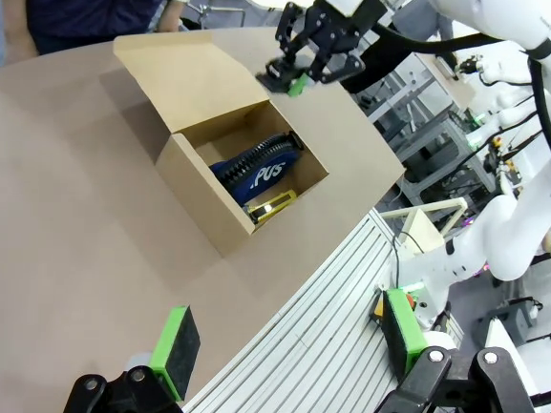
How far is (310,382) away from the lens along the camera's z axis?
64.8 cm

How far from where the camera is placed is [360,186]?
82.5cm

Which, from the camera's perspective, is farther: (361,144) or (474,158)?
(474,158)

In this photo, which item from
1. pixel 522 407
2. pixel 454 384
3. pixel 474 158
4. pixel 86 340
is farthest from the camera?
pixel 474 158

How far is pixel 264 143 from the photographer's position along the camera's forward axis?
1.748ft

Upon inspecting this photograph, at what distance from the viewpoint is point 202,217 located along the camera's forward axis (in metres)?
0.511

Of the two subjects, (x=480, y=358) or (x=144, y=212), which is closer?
(x=480, y=358)

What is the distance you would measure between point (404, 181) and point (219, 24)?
180.3 cm

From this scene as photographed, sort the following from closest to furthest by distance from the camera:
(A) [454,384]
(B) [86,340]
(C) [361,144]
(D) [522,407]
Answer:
1. (D) [522,407]
2. (A) [454,384]
3. (B) [86,340]
4. (C) [361,144]

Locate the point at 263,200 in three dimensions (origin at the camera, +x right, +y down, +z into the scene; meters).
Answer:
(-0.022, -0.010, 0.626)

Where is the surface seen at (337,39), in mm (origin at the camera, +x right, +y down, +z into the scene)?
(77, -209, 395)

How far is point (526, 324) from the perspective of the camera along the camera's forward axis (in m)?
2.330

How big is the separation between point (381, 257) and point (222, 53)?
69.3cm

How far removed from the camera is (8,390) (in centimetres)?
26.5

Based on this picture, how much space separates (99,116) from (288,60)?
1.029 ft

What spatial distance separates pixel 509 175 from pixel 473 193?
379mm

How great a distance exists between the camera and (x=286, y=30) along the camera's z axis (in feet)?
1.415

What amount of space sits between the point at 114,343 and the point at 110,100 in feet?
1.281

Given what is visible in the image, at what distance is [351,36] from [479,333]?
2.772 metres

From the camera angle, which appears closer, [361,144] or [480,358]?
[480,358]

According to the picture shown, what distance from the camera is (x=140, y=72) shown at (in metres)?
0.482

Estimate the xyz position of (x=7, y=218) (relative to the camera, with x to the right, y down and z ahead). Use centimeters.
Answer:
(-34.6, 1.6, 35.3)

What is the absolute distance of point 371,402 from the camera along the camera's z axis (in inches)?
27.75
